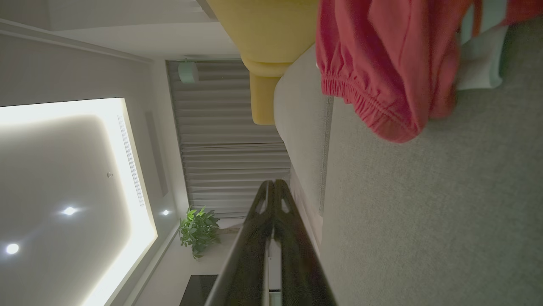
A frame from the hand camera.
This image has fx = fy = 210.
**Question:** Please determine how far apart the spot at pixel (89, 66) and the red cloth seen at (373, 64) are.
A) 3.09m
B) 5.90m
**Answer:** A) 3.09m

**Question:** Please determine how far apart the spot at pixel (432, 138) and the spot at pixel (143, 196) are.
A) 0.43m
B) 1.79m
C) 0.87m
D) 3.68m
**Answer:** D) 3.68m

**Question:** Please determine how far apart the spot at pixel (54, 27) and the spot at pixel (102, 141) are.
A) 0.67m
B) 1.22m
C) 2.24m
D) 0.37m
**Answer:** B) 1.22m

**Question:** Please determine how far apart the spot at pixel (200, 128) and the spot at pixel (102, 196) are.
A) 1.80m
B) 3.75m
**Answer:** A) 1.80m

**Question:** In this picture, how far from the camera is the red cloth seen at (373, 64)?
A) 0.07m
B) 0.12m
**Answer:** B) 0.12m

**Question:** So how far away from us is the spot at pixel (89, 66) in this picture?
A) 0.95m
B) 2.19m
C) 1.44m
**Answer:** B) 2.19m

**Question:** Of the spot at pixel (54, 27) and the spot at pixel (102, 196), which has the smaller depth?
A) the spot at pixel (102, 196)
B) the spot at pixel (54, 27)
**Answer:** B) the spot at pixel (54, 27)

